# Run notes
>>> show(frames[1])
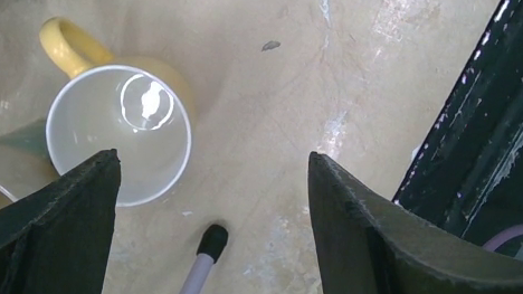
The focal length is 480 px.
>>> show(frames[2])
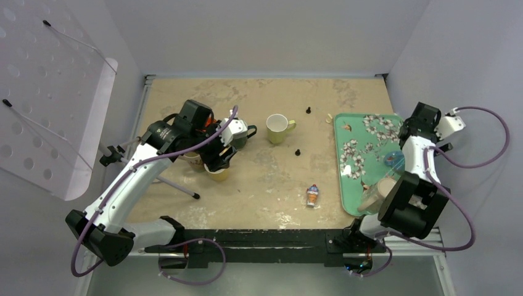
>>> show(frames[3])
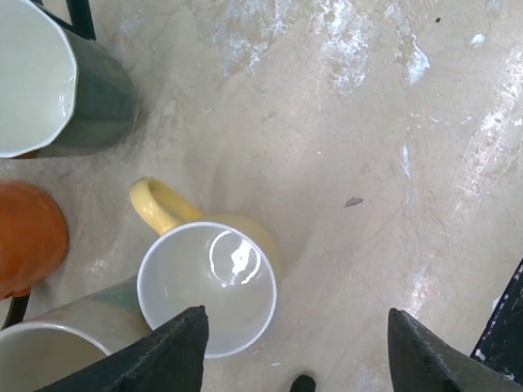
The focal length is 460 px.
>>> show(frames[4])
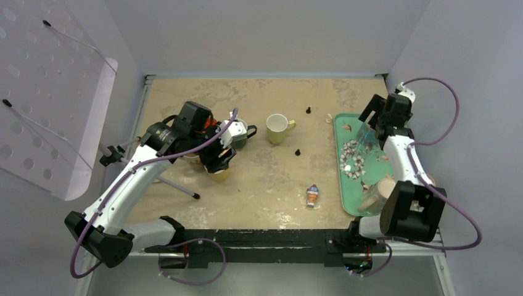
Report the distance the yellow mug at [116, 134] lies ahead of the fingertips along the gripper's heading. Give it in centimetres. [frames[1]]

13.3

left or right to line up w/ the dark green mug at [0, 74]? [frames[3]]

left

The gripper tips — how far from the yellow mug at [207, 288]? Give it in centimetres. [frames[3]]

22.7

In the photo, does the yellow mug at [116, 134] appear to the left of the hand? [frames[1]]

Yep.

